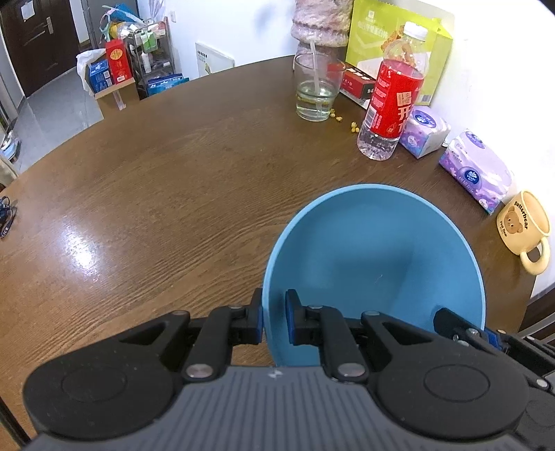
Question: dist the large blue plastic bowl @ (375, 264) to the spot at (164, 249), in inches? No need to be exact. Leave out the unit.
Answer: 9

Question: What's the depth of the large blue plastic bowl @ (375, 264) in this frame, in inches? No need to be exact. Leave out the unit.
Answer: 8

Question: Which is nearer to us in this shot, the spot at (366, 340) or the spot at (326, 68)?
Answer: spot at (366, 340)

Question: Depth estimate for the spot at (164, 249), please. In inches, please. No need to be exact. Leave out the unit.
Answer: 11

